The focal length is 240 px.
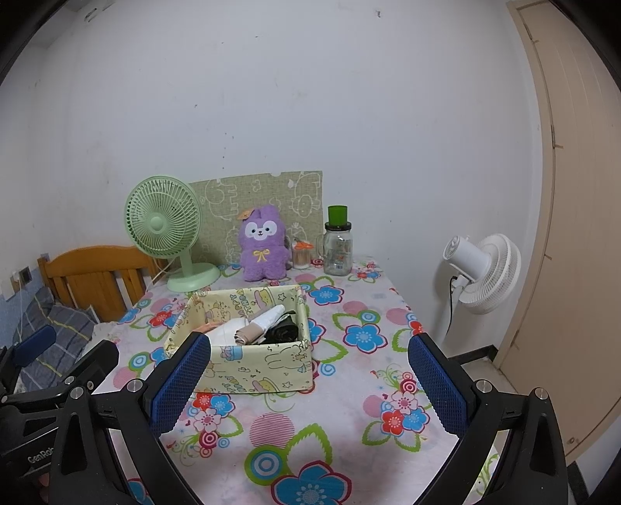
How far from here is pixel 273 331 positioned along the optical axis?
0.319 m

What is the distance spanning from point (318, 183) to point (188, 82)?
1.846 feet

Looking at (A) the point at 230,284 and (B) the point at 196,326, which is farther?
(A) the point at 230,284

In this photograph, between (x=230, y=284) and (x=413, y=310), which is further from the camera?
(x=413, y=310)

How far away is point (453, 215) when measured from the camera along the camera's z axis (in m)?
0.751

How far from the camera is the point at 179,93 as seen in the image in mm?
534

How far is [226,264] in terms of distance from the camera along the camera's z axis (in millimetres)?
766

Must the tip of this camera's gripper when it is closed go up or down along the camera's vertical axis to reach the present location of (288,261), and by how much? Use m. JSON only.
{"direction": "up", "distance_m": 0.051}

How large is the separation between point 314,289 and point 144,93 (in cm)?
87.0

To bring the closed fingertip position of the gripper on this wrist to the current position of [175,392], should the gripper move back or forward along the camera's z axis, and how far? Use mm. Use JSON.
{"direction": "back", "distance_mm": 58}

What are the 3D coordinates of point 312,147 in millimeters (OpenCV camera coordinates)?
(12, -353, 652)

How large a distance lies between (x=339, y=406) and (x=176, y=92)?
3.021 ft

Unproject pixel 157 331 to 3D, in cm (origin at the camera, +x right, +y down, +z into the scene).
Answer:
(-33.0, 14.3, 43.5)

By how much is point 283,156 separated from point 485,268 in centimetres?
72.3

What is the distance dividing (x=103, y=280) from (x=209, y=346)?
3.363 ft

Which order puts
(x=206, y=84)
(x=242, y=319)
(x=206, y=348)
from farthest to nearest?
(x=206, y=84), (x=242, y=319), (x=206, y=348)

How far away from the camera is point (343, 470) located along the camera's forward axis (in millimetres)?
193

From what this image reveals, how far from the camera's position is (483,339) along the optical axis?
104.1 centimetres

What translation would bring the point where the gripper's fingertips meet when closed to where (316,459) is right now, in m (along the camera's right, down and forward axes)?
(0.008, 0.186, 0.080)

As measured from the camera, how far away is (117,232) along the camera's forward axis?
687 mm

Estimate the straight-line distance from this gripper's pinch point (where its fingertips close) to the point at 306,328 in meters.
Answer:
0.177

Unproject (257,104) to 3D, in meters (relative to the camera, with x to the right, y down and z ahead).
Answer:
(-0.153, -0.483, 0.587)

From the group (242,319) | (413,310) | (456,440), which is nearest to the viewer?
(456,440)

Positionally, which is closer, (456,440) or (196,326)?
(456,440)

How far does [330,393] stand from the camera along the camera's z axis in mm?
304

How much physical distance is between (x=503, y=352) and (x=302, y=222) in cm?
132.0

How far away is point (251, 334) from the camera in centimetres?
29.6
